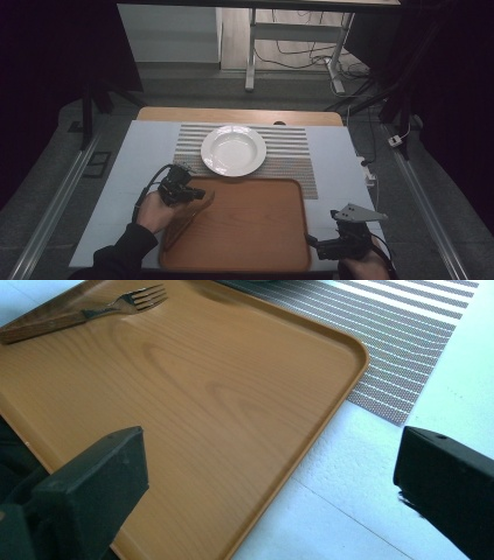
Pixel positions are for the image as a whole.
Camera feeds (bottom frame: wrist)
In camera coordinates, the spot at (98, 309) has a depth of 324 mm.
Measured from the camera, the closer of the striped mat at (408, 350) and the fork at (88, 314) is the striped mat.
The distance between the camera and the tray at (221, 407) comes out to 227 mm.
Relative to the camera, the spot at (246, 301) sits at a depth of 302 mm.
